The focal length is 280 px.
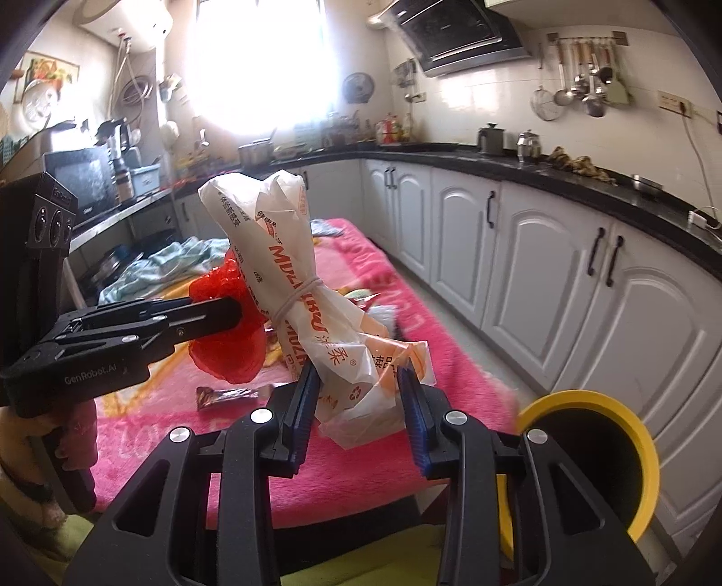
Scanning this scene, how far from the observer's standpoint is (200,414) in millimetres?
272

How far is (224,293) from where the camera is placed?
0.470ft

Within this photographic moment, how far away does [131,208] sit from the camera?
2.677 feet

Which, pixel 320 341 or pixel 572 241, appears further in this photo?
pixel 572 241

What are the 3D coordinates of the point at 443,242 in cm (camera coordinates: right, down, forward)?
(36.8, -23.4, 114.4)

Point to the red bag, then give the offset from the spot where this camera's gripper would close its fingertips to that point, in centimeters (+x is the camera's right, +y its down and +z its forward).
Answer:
(226, 343), offset (-7.6, -1.0, 1.3)

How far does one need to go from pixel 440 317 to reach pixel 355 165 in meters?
1.16

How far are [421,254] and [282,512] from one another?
129.9 cm

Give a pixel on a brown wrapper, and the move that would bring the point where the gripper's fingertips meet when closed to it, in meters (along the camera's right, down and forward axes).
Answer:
[226, 397], offset (-0.155, 0.081, 0.151)

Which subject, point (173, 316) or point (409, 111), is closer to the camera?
point (173, 316)

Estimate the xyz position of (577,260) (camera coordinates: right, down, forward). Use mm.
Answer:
(559, -92, 540)

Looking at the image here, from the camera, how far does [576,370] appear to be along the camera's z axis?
59.7 centimetres

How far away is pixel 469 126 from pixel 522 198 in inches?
41.44

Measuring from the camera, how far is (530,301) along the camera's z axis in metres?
0.74

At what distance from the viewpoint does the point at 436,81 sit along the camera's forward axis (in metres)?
1.45

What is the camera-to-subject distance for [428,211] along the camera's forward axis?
1173 millimetres

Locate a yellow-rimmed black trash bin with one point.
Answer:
(582, 455)

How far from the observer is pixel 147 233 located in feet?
4.67

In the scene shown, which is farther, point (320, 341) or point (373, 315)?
point (373, 315)

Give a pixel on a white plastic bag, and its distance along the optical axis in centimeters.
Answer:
(289, 271), 13.0 centimeters

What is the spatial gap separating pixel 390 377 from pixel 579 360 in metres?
0.79
